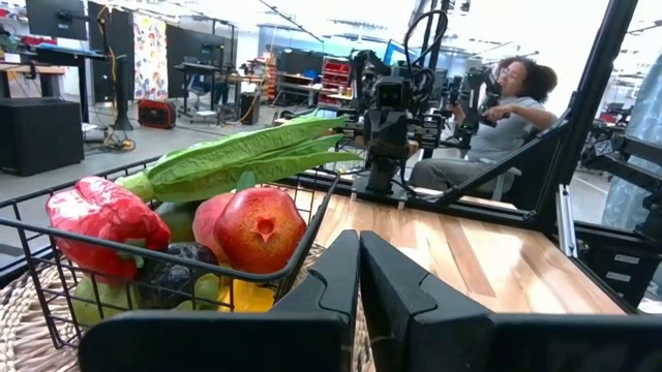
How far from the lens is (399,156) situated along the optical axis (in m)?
0.731

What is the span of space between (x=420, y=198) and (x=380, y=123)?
245mm

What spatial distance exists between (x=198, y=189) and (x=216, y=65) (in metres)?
5.254

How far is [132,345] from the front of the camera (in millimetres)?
35

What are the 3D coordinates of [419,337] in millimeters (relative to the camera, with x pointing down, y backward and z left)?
(24, -54, -14)

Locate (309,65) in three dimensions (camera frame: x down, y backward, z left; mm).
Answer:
(-1873, -5086, 355)

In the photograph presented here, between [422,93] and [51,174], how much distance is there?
3.203 metres

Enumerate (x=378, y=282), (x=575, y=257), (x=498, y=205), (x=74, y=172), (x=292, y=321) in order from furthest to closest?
(x=74, y=172) → (x=498, y=205) → (x=575, y=257) → (x=378, y=282) → (x=292, y=321)

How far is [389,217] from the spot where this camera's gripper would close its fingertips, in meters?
0.599

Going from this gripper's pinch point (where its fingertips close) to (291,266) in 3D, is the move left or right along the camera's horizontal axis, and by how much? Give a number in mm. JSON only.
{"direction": "left", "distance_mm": 38}

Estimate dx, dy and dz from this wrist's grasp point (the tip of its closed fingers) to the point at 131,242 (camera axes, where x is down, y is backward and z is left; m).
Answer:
(0.020, -0.131, 0.155)

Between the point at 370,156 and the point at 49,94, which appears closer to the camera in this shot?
the point at 370,156

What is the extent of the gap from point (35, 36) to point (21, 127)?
126.2 centimetres

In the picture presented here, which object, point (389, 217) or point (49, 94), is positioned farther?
point (49, 94)

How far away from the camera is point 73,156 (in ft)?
9.641

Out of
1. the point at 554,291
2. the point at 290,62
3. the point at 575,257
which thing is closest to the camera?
the point at 554,291

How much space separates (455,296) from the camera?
0.213ft

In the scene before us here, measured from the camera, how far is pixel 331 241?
558 mm

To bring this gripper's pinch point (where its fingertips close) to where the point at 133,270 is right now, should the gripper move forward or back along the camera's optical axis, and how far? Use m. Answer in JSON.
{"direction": "forward", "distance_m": 0.130}

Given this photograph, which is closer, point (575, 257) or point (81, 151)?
point (575, 257)

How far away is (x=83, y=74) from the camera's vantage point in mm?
3489

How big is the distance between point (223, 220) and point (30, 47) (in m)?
3.998

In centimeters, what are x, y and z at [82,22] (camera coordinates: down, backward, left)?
(-176.1, -349.9, 265.0)

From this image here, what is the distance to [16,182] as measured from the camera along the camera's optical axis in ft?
8.011

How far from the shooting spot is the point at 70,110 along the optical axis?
2.837m

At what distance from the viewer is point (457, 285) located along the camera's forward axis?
1.574 ft

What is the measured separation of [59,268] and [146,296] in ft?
0.202
